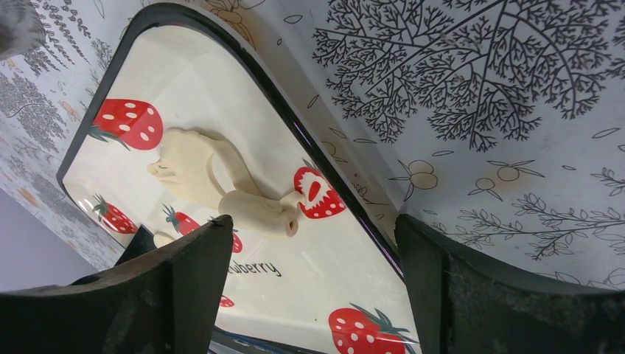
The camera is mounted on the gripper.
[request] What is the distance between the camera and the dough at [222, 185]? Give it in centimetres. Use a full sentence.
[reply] The dough at [222, 185] appears at a camera distance of 19.4 centimetres.
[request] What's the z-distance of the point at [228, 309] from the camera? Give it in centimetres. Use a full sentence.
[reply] The camera is separated from the point at [228, 309] by 37.5 centimetres.
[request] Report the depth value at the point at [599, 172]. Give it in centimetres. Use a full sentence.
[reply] The distance from the camera to the point at [599, 172] is 9.6 centimetres.
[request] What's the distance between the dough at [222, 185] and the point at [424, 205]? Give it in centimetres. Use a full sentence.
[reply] A straight line from the dough at [222, 185] to the point at [424, 205] would be 11.8 centimetres long.
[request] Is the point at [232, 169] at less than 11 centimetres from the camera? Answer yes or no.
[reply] No.
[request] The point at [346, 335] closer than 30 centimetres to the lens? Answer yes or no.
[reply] Yes.
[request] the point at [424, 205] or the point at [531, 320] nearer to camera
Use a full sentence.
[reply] Between the point at [424, 205] and the point at [531, 320], the one that comes first in depth is the point at [531, 320].
